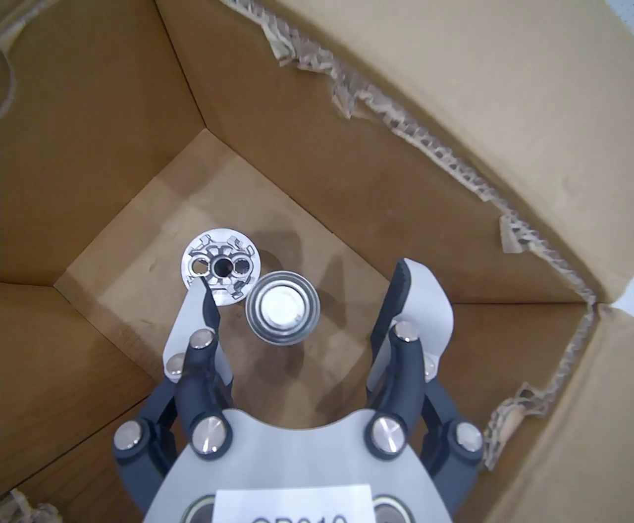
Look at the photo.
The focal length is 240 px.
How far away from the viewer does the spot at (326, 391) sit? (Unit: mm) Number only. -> 225
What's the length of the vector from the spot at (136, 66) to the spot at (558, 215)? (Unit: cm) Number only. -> 25.6
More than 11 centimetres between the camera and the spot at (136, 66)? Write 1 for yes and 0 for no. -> 1
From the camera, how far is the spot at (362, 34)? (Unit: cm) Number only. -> 9.1
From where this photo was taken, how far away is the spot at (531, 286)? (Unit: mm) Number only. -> 114
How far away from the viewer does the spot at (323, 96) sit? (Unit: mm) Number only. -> 110
